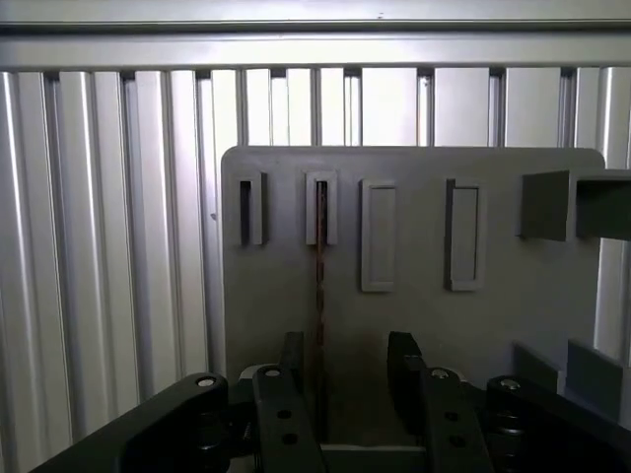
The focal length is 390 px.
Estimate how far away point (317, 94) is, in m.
0.21
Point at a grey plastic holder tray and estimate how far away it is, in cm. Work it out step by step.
Position in the image: (428, 258)
Edge pixels: (225, 294), (595, 296)
Apparent size = sqrt((595 - 225)^2 + (296 - 294)^2) = 370 px
Real size ≈ 20.6 cm
Depth = focal length * real size / apparent size = 390 * 20.6 / 370 = 21.7 cm
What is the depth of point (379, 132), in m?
0.21
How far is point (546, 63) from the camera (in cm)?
21.0
